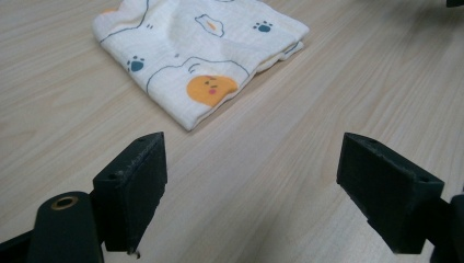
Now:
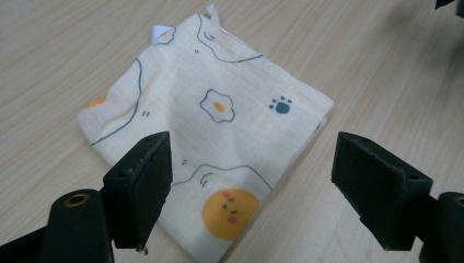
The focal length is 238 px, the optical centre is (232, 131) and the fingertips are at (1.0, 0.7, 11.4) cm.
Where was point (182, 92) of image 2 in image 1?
[181, 11]
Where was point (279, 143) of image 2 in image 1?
[259, 47]
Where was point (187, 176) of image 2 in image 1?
[178, 64]
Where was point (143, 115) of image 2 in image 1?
[148, 27]
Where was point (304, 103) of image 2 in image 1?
[283, 26]
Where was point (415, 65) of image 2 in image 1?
[385, 20]
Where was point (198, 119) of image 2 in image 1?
[192, 27]
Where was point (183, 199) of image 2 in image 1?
[172, 77]
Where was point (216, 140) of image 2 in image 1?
[205, 41]
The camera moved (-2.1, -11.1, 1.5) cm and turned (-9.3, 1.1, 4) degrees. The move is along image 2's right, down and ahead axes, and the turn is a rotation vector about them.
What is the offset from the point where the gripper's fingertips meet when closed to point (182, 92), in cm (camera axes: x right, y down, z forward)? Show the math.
Same point in image 1: (181, 11)
Lens distortion: small
With the camera's turn undone = (181, 11) rotated by (9.3, -1.1, -4) degrees = (160, -38)
Disparity in y = -38 - 92 = -130 px
Pixels from centre = -38 - 131 = -169 px
Depth = (focal length * move down - pixels from centre * move ahead) / disparity = (238 * (-11.1) - (-169) * 1.5) / (-130) = (-2641.8 - (-253.5)) / (-130) = -2388.3 / (-130) = 18.4 cm
Right of the camera = (x - centre x) * depth / focal length = (182 - 232) * 18.4 / 238 = -3.9 cm
Down from the camera = (y - centre y) * depth / focal length = (92 - 131) * 18.4 / 238 = -3.0 cm
From the fingertips = (right, down, depth) - fingertips = (-3.9, -3.0, 18.4) - (1.0, 0.7, 11.4) = (-4.9, -3.7, 7.0) cm
If I closed now, would that point be between the fingertips? no
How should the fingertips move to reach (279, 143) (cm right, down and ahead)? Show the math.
Same point in image 1: (259, 47)
Lens distortion: small
With the camera's turn undone = (259, 47) rotated by (9.3, -1.1, -4) degrees = (248, -1)
Disparity in y = -1 - 143 = -144 px
Pixels from centre = -1 - 131 = -132 px
Depth = (focal length * move down - pixels from centre * move ahead) / disparity = (238 * (-11.1) - (-132) * 1.5) / (-144) = (-2641.8 - (-198)) / (-144) = -2443.8 / (-144) = 17.0 cm
Right of the camera = (x - centre x) * depth / focal length = (279 - 232) * 17.0 / 238 = 3.4 cm
Down from the camera = (y - centre y) * depth / focal length = (143 - 131) * 17.0 / 238 = 0.9 cm
From the fingertips = (right, down, depth) - fingertips = (3.4, 0.9, 17.0) - (1.0, 0.7, 11.4) = (2.4, 0.2, 5.6) cm
If I closed now, would that point be between the fingertips? no
